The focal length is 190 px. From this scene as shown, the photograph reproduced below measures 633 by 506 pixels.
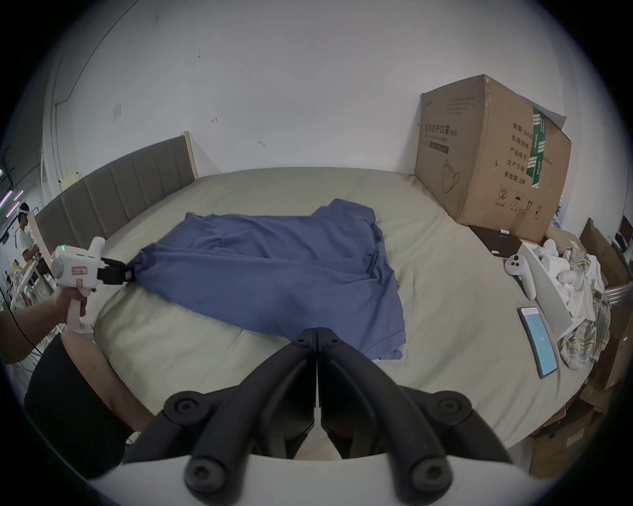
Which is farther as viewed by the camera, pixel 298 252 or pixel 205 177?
pixel 205 177

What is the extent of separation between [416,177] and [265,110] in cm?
95.4

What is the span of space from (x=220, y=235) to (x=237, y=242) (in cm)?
6.7

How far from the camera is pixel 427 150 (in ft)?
2.38

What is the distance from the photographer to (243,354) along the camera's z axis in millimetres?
214

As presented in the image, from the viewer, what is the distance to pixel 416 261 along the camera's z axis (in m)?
0.35

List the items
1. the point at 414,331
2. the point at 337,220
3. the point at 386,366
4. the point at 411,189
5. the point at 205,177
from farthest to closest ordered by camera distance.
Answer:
the point at 205,177 > the point at 411,189 > the point at 337,220 > the point at 414,331 > the point at 386,366

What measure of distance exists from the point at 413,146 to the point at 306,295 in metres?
1.06

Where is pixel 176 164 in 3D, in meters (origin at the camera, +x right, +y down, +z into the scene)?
(-0.931, -0.591, 0.933)

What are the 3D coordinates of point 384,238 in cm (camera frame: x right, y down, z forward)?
(16.0, -3.5, 41.7)

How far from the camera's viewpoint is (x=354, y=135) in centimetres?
89.5

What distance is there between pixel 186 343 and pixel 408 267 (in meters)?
0.41

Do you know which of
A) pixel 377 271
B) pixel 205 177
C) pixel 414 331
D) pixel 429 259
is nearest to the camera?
pixel 414 331

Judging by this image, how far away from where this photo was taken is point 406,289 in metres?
0.30

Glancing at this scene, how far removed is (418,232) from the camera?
1.435 feet

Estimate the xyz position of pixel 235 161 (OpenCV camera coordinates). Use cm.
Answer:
(-53.8, -61.7, 108.4)

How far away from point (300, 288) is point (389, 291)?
136 mm

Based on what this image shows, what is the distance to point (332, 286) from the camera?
0.28 metres

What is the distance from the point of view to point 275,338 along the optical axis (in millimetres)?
235

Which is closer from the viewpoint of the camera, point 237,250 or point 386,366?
point 386,366

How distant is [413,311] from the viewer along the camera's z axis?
26.3cm

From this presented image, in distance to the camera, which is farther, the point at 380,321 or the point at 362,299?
the point at 362,299

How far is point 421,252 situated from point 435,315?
167mm
